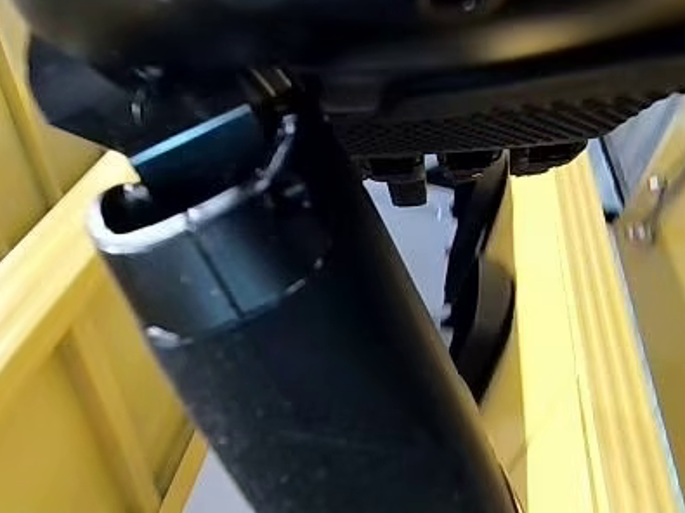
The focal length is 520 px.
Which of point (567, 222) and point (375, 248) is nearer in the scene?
point (375, 248)

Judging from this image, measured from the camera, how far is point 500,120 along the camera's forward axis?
71 mm

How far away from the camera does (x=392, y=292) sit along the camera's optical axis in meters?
0.067

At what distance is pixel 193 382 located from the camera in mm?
66

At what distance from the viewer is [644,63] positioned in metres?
0.056

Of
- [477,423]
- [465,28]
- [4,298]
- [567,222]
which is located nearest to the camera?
[465,28]

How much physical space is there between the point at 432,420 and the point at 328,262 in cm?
2.7

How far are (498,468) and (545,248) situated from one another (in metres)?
0.430

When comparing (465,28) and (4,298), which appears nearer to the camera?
(465,28)

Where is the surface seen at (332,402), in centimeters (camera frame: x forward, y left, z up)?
(6.4, 0.1, -1.8)

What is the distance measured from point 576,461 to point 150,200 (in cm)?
32.7

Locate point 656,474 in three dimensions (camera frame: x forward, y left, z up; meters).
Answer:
(0.290, -0.190, -0.132)

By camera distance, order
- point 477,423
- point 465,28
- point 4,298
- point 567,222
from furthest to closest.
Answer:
point 567,222 → point 4,298 → point 477,423 → point 465,28

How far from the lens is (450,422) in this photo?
7.1 centimetres

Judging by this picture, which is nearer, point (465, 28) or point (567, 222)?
point (465, 28)

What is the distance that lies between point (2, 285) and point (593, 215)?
0.479 metres

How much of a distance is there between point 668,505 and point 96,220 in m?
0.338

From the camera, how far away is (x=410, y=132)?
0.249ft

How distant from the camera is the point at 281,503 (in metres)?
0.070

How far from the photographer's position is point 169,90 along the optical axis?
0.060 meters

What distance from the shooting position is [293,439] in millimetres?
66

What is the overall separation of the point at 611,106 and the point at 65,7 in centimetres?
6.4

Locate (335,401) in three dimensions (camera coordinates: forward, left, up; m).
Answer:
(0.064, 0.001, -0.018)
